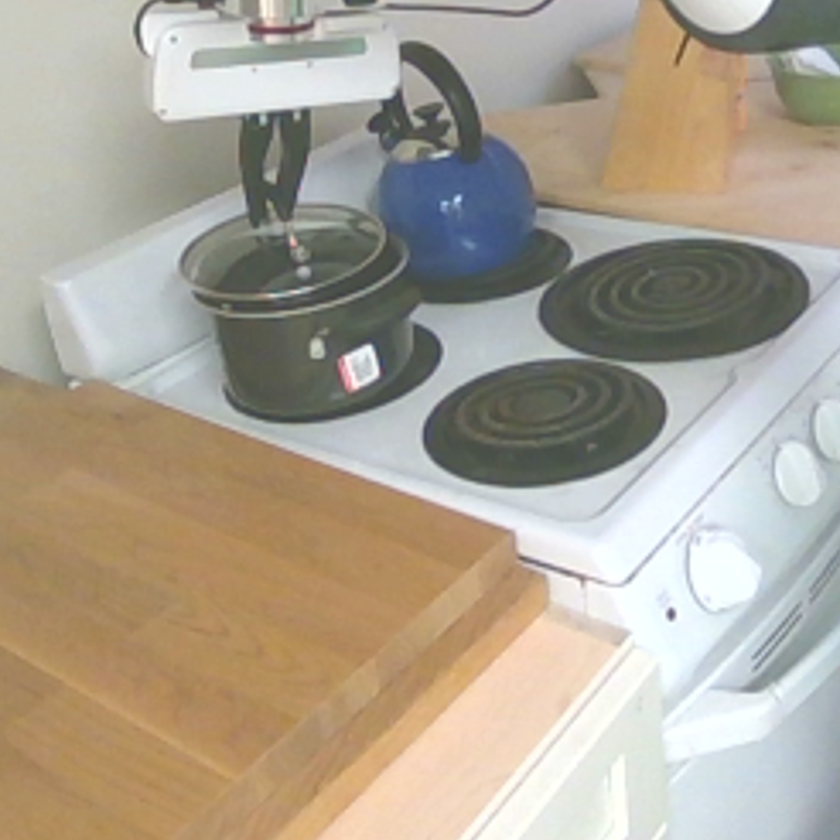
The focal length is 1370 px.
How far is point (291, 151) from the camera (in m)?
1.086
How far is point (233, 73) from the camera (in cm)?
103.2
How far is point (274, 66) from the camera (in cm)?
104.6
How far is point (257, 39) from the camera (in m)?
1.024
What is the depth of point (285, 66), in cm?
105.0
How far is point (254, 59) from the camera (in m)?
1.039
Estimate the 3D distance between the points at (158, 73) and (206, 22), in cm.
5.2
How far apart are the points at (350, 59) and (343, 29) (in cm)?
2.9
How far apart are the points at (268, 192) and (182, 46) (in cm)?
14.2
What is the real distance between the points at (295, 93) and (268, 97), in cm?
2.2
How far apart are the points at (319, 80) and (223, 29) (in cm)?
8.7
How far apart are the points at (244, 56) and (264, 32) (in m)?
0.027
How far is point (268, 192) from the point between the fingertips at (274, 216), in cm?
2.9
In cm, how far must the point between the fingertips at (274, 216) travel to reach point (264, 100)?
10.7
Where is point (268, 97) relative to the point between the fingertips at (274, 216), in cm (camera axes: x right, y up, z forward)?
0.6, 9.0, -6.0
